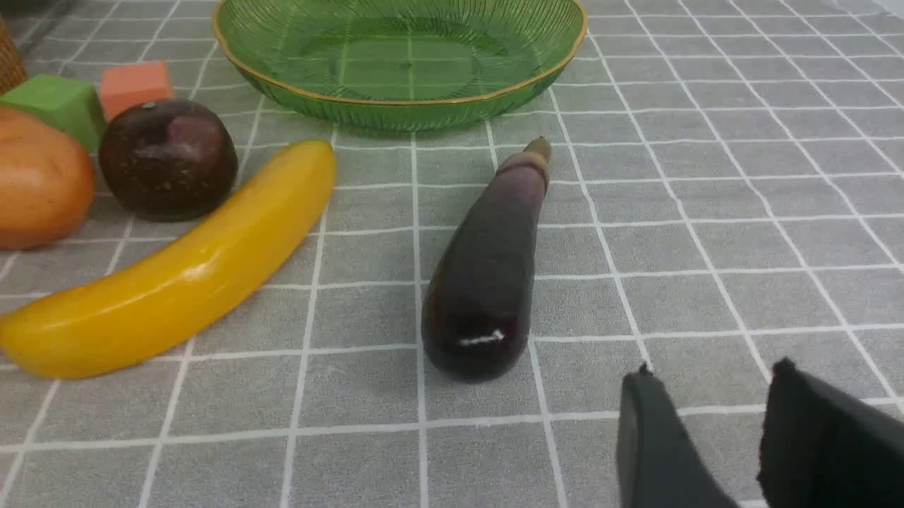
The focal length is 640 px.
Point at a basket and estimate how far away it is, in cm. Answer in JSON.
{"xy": [406, 65], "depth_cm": 45.6}
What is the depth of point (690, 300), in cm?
30.0
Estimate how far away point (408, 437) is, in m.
0.242
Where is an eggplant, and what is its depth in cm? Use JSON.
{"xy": [475, 327], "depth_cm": 23.0}
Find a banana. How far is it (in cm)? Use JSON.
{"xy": [89, 330], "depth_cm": 24.2}
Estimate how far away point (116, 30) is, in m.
0.503
